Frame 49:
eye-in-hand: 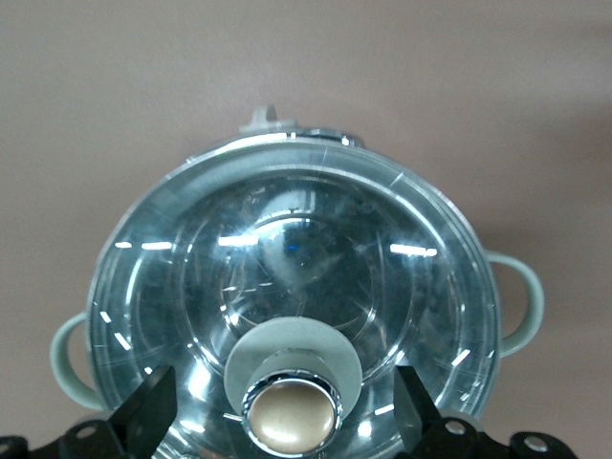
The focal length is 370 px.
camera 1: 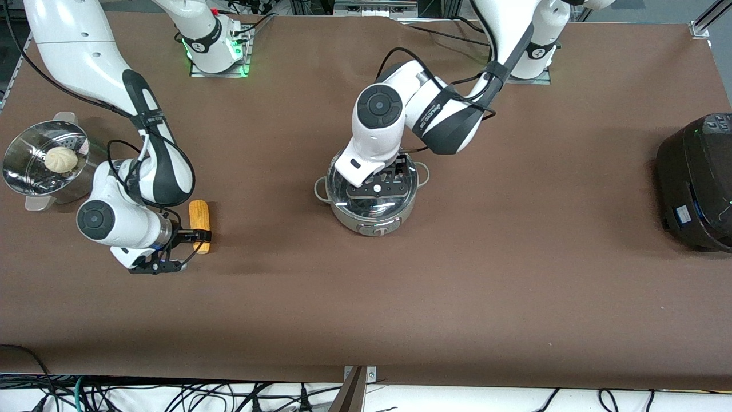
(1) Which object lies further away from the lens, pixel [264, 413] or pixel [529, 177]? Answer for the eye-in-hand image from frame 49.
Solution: Pixel [529, 177]
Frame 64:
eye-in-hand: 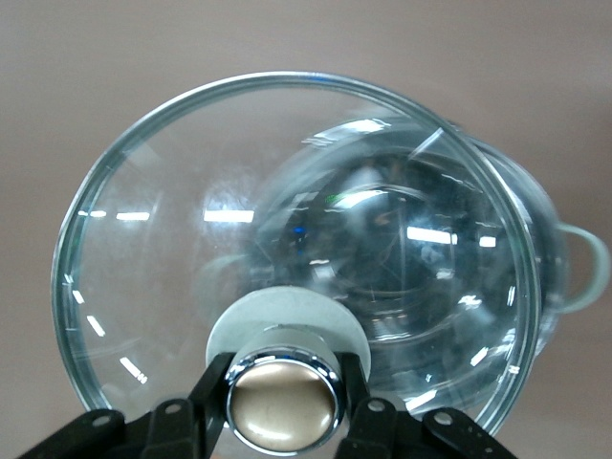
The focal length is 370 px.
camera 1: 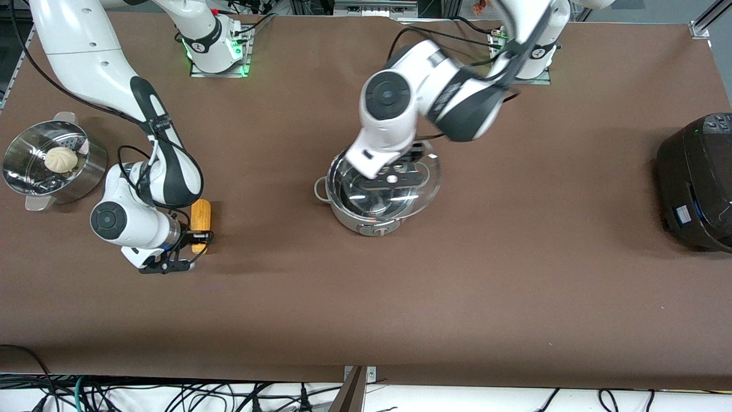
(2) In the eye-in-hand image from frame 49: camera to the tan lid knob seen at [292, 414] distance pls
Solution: 0.154 m
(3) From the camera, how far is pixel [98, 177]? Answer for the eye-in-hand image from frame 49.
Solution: 0.327 m
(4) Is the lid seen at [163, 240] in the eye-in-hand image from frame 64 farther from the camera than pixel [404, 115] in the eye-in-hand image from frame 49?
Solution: No
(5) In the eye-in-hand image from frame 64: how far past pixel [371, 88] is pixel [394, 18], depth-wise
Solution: 0.180 m
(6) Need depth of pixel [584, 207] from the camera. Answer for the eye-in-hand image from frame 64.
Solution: 0.369 m
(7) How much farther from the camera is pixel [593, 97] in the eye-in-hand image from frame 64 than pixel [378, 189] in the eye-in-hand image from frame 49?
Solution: 0.145 m
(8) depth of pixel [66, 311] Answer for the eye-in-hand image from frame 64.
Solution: 0.179 m
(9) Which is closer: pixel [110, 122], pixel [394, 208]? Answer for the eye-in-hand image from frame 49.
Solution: Pixel [394, 208]
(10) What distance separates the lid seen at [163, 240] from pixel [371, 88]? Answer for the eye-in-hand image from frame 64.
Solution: 0.126 m
